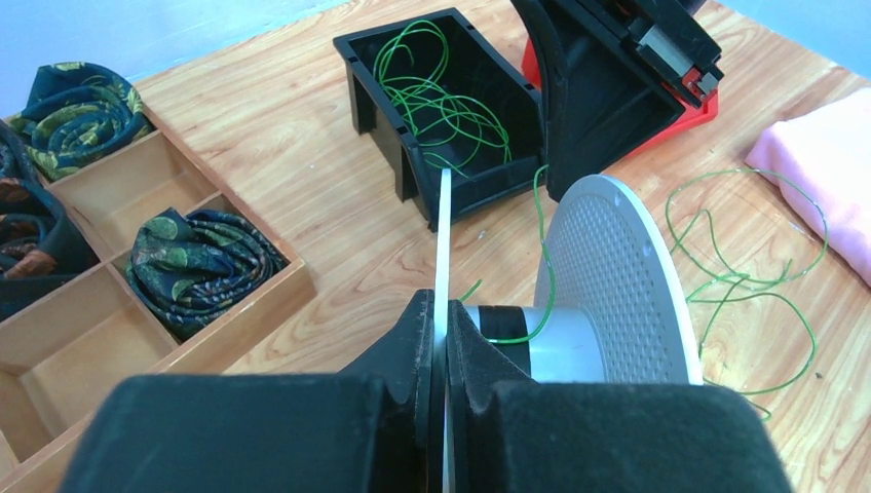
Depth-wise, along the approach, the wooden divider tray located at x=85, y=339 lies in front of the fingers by 5.9cm.
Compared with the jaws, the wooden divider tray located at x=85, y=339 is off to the left.
